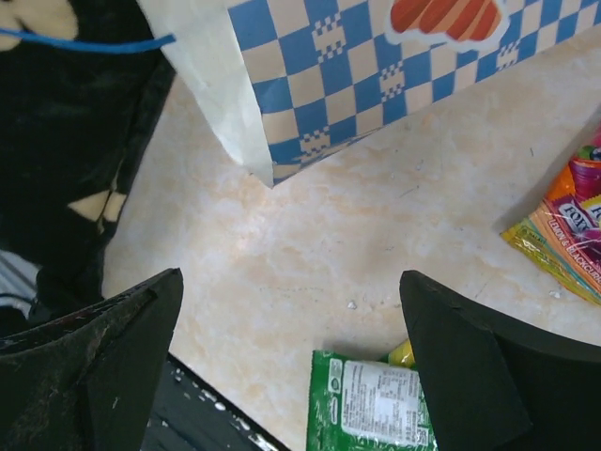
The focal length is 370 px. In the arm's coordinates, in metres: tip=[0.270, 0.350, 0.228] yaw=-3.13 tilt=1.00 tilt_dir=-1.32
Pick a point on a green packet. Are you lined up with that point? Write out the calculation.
Green packet: at (366, 404)
Where the gripper would land, going straight down: (369, 267)
Gap right in the picture ≈ 0.004 m
Gap up in the picture ≈ -0.112 m
Picture right, in the arm's axes = (cos(yaw), sin(yaw)) = (cos(-3.13), sin(-3.13)) = (-1.000, -0.012)
Picture up, in the arm's axes = (-sin(yaw), cos(yaw)) = (0.012, -1.000)
Move = gap right × picture right + gap up × picture up = 0.004 × (-1.000, -0.012) + (-0.112) × (0.012, -1.000) = (-0.005, 0.112) m
Goal = tip + move = (0.270, 0.350) + (-0.005, 0.112) = (0.265, 0.462) m
Distance to move = √((-0.005)² + 0.112²) = 0.112 m
Lined up (within 0.02 m)? 0.112 ≥ 0.02, so no
